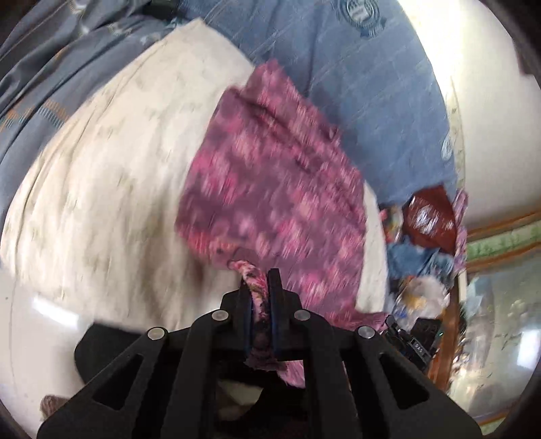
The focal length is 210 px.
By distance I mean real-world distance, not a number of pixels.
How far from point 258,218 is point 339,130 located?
12.55 inches

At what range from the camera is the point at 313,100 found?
1.228ft

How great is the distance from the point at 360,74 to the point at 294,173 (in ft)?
0.872

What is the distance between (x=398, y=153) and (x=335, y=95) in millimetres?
256

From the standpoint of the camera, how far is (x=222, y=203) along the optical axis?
0.248 m

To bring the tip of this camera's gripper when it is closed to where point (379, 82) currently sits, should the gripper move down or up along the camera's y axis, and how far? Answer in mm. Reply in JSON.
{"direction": "up", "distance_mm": 328}

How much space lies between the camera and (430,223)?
59.8cm

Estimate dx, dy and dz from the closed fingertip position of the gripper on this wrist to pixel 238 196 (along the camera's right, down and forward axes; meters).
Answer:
(-0.032, -0.068, 0.134)

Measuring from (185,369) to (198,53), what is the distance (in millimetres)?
390

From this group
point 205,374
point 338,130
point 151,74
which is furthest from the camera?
point 338,130

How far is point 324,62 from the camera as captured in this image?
11.71 inches

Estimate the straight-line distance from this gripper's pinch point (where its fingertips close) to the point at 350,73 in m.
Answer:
0.413

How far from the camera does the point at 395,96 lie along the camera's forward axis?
0.330 meters

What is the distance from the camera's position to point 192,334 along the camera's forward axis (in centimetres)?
6.1

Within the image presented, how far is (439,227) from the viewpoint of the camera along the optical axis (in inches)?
22.67

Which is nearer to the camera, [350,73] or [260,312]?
[260,312]

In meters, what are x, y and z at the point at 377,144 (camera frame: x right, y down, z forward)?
(0.293, -0.200, 0.451)

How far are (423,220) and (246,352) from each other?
0.826m

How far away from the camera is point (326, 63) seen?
0.298 metres

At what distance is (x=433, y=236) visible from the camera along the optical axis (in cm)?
59.5

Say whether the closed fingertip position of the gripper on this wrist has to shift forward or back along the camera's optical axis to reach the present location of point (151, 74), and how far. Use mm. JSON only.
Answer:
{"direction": "forward", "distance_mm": 61}

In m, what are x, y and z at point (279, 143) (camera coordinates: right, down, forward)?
(0.024, -0.120, 0.300)

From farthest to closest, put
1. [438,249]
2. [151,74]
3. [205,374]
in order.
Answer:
[438,249] → [151,74] → [205,374]

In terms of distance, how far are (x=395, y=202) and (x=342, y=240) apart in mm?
443

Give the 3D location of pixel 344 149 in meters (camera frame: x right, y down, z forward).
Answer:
(0.205, -0.186, 0.479)

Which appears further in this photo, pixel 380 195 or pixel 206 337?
pixel 380 195

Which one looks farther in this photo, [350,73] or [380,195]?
[380,195]
